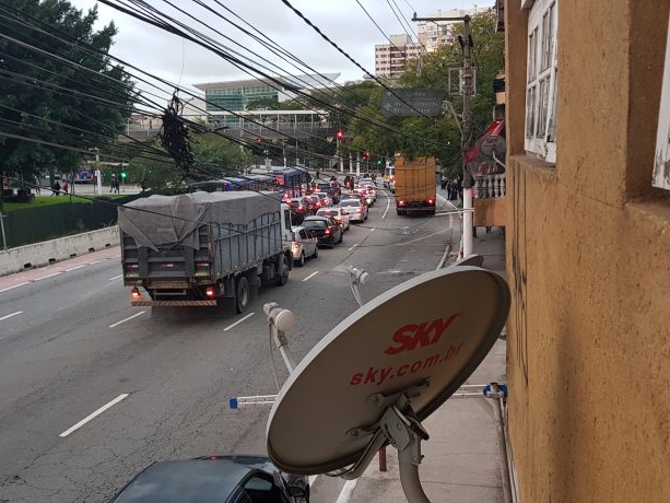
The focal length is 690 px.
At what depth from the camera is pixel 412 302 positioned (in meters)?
2.98

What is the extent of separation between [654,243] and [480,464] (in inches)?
297

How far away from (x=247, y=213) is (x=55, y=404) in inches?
328

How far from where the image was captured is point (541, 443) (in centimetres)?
377

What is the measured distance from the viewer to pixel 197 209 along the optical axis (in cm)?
1618

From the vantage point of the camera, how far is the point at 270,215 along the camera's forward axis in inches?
809

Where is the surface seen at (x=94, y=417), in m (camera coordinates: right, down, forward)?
(-3.71, 2.56, 10.57)

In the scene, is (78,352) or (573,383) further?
(78,352)

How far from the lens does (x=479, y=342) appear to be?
3.92 m

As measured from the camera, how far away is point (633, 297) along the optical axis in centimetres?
193

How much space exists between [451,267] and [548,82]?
260cm

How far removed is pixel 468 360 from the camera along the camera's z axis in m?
4.01

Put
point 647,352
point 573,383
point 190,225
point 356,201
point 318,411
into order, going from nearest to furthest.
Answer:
point 647,352 < point 573,383 < point 318,411 < point 190,225 < point 356,201

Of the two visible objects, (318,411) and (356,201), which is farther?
(356,201)

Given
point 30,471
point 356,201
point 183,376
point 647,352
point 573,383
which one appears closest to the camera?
point 647,352

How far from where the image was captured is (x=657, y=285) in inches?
68.1

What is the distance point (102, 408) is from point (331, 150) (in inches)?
2755

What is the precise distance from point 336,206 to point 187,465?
36620 mm

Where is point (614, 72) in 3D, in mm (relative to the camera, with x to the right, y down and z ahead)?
(888, -568, 2234)

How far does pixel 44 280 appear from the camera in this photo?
23.7m

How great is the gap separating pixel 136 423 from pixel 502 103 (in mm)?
9386

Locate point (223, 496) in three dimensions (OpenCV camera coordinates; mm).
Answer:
(-988, 2172, 6101)

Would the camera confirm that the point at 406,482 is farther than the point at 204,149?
No
